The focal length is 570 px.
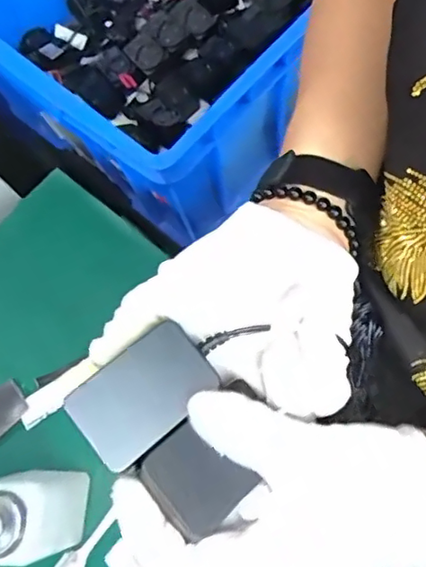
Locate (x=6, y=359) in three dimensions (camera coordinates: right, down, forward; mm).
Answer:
(-185, 66, 571)

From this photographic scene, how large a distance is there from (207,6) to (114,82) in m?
0.175

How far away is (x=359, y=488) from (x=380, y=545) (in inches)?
0.95

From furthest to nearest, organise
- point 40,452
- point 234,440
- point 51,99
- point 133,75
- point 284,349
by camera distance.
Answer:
1. point 133,75
2. point 51,99
3. point 40,452
4. point 284,349
5. point 234,440

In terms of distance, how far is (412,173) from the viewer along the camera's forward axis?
23.2 centimetres

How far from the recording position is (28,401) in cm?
53.8

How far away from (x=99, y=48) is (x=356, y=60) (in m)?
0.591

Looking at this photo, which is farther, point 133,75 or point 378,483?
point 133,75

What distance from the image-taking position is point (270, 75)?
23.66 inches

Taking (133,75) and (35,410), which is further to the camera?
(133,75)

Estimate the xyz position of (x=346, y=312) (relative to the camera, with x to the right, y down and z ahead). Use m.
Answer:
(0.071, 0.015, 0.297)

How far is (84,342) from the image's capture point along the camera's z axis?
59.0cm

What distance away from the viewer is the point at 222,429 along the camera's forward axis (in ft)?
0.818

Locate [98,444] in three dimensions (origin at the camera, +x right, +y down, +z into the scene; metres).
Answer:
(-0.044, 0.064, 0.251)

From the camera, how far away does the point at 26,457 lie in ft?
1.756

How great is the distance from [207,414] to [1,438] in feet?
1.119

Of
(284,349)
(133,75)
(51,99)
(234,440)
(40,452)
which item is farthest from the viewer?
(133,75)

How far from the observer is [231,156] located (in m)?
0.731

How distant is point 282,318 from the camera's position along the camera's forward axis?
28.2cm

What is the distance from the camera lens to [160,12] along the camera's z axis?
77.5 cm

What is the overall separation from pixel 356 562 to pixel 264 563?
1.50 inches

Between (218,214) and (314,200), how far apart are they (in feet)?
1.721

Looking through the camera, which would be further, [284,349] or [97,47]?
[97,47]
